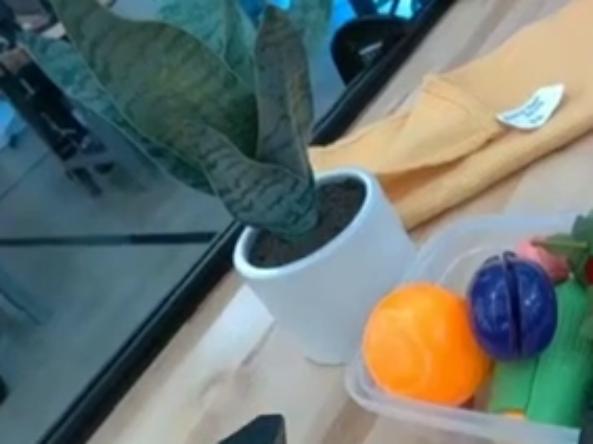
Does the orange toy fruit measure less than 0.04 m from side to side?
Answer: No
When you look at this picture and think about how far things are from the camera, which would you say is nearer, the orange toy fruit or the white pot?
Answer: The orange toy fruit
